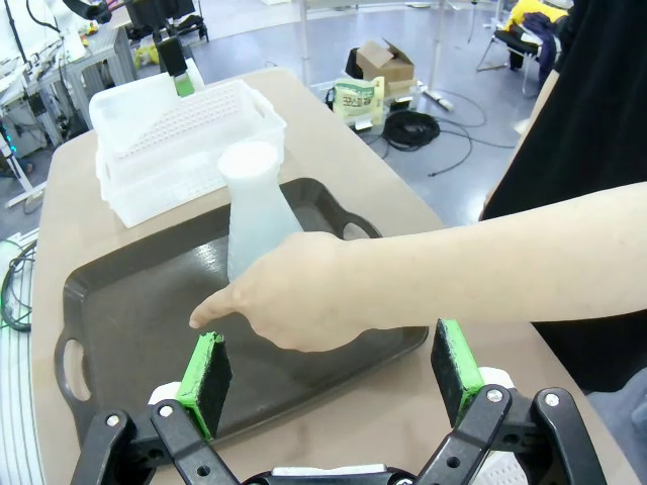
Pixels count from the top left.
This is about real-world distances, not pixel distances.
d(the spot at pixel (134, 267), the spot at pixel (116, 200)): 3.8 inches
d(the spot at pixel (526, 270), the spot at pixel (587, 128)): 8.7 inches
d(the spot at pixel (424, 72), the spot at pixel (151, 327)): 116.9 inches
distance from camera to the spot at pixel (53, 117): 69.7 inches
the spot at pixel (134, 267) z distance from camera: 17.5 inches
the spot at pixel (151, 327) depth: 15.5 inches
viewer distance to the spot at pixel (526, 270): 7.2 inches
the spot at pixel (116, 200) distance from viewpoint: 17.5 inches
